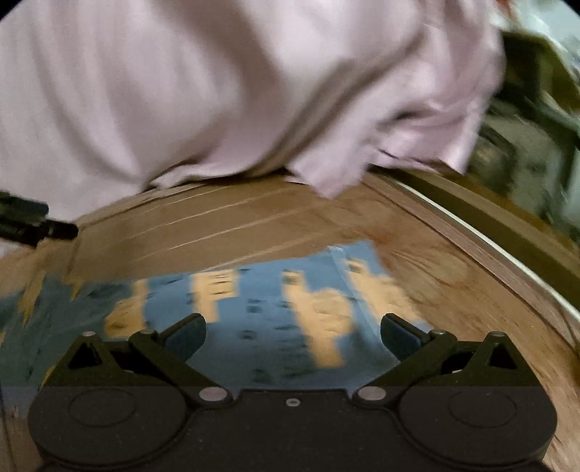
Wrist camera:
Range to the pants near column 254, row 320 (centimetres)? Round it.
Approx. 23 centimetres
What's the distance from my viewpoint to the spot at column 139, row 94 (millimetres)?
Approx. 302 millimetres
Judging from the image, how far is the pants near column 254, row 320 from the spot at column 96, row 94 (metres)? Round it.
Approx. 0.43 metres
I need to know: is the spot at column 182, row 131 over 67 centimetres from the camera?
Nope
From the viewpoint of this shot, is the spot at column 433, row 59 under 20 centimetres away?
Nope
